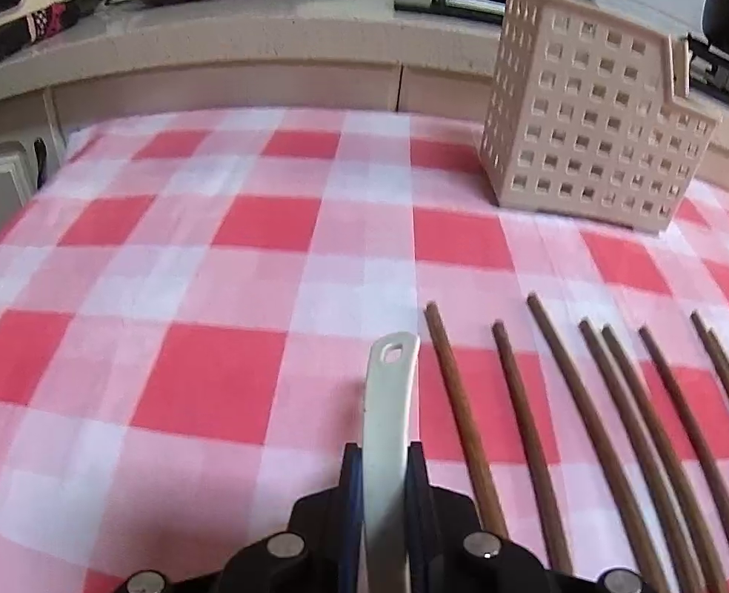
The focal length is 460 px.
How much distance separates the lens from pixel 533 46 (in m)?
0.217

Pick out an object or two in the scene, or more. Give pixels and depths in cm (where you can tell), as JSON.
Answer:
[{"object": "white spoon", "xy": [387, 408]}, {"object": "checked tablecloth", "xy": [209, 378], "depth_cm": 17.6}]

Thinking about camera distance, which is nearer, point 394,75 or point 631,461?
point 631,461

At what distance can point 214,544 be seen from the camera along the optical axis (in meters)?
0.126

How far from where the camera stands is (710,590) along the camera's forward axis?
0.357 feet

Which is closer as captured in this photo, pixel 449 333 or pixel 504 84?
pixel 449 333

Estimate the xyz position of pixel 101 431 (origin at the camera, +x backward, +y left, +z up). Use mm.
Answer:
(-152, 104, -50)

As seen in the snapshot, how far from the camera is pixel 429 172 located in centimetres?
32.1

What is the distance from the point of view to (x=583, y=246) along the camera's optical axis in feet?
0.874

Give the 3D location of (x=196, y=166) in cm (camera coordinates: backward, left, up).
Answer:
(-31.4, 12.4, 9.8)

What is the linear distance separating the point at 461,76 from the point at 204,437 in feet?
1.170

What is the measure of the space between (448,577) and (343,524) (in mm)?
25

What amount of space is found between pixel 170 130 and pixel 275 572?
396mm

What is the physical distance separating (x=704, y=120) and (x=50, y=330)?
402 mm

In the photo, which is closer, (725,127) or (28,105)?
(725,127)

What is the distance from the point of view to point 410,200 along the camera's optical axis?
0.287 metres

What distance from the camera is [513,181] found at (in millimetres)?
275

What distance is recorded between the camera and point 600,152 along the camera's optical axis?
25.6 cm
